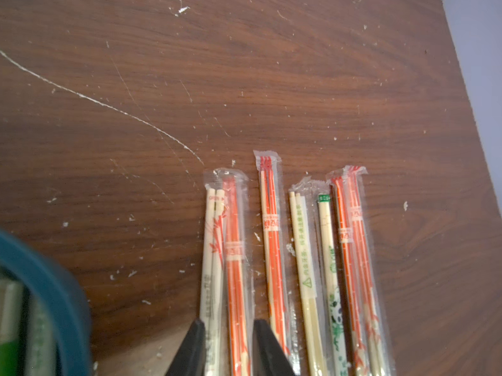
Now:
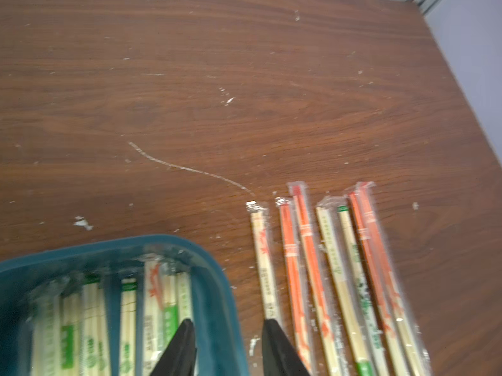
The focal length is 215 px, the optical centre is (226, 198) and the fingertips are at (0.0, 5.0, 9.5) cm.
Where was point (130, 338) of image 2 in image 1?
out of view
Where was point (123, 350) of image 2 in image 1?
out of view
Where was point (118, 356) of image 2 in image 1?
out of view
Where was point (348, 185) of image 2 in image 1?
[334, 168]
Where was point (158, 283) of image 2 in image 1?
out of view
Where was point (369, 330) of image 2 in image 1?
[337, 364]
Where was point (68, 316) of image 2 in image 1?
out of view
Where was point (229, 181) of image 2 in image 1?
[163, 132]
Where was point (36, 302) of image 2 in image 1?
out of view
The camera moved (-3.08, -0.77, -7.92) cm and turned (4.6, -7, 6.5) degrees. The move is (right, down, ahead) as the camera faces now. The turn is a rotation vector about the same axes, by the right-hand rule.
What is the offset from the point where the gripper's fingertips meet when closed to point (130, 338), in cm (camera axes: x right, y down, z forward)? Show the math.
In image 1: out of view, so can't triangulate
Depth by eye: about 16.4 cm
Right of the camera: about -7.3 cm
Down from the camera: about 9.9 cm
From the fingertips = (right, down, depth) - fingertips = (-7.3, 9.9, 16.4) - (0.0, 5.0, 9.5) = (-7.3, 4.9, 6.9) cm
Between the fingers? no
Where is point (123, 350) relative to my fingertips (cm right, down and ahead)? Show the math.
In image 1: out of view, so can't triangulate
Depth by eye: about 16.1 cm
Right of the camera: about -7.8 cm
Down from the camera: about 10.6 cm
From the fingertips = (right, down, depth) - fingertips = (-7.8, 10.6, 16.1) - (0.0, 5.0, 9.5) = (-7.8, 5.6, 6.6) cm
Between the fingers? no
